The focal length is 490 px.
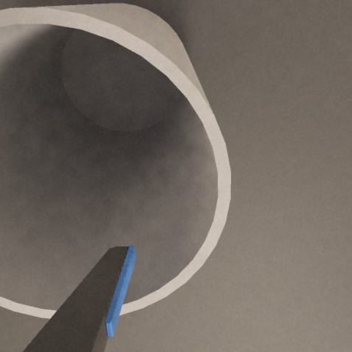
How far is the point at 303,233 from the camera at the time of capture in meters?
0.24

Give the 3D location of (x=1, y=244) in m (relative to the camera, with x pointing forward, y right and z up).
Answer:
(0.143, -0.048, -0.019)

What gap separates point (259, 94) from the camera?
0.690 ft

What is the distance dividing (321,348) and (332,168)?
0.11 metres

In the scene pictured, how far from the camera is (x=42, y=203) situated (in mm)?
164

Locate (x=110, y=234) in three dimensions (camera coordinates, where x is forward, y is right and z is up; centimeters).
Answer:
(15.8, -2.1, -1.8)

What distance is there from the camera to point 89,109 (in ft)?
0.70

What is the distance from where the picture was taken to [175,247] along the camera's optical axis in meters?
0.14

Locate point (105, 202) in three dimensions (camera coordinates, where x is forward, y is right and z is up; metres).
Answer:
(0.173, -0.024, -0.009)

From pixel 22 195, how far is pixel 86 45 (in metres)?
0.07

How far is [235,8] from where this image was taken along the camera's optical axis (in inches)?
7.69

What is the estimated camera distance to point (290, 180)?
0.748 ft

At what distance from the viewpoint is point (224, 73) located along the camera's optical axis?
0.21 metres

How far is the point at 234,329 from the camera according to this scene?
27.0 centimetres
